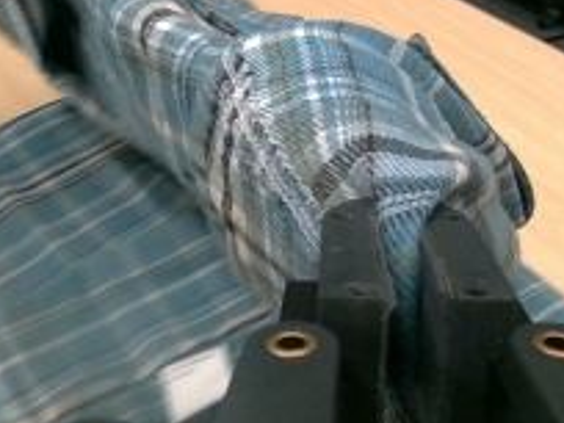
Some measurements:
Report the depth value at the spot at pixel (x=81, y=349).
Answer:
11.6 inches
Give an estimate of the distance between the spot at pixel (x=424, y=67) and the spot at pixel (x=228, y=123).
Answer:
2.3 inches
If I'm looking through this camera, how far away is the spot at pixel (x=275, y=9)?
Answer:
21.5 inches
how far apart the spot at pixel (x=460, y=344) and the spot at pixel (x=341, y=192)
Answer:
2.5 inches
From the camera, how far is the spot at pixel (x=424, y=67)?
Answer:
6.7 inches
Which is farther away in this picture, the spot at pixel (x=479, y=62) or the spot at pixel (x=460, y=344)?
Answer:
the spot at pixel (x=479, y=62)
Is the camera more than 10 inches away from the spot at pixel (x=228, y=123)? Reply YES or NO.
Answer:
NO
Checking: how far is the spot at pixel (x=341, y=192) from my camera right now?
Answer:
5.3 inches
